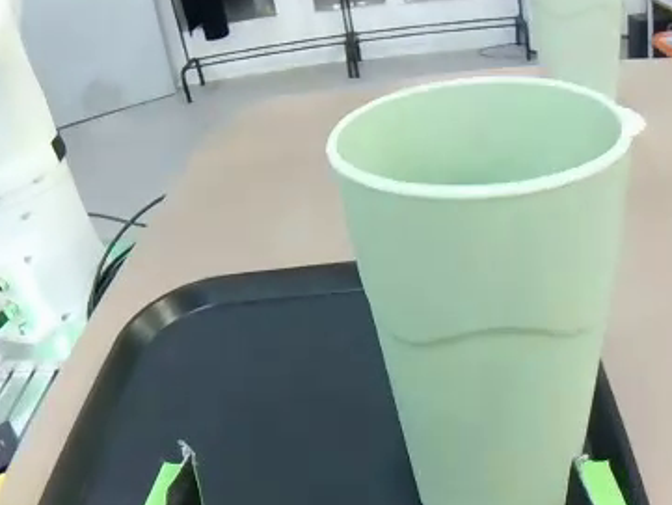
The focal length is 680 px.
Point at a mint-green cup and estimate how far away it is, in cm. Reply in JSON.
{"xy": [490, 248], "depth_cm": 16.0}
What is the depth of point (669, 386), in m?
0.305
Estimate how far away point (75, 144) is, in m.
3.580
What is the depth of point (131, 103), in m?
3.919
